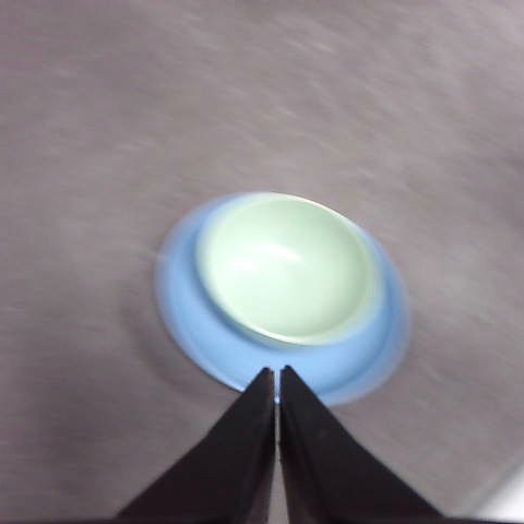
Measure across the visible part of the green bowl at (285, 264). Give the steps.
Actual size ≈ 14.8 cm
Edges: (199, 235), (374, 301)
Apparent size = √((374 − 199)² + (301 − 235)²) = 187 px
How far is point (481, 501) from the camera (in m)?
0.36
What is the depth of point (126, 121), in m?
0.52
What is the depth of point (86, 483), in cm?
32.1
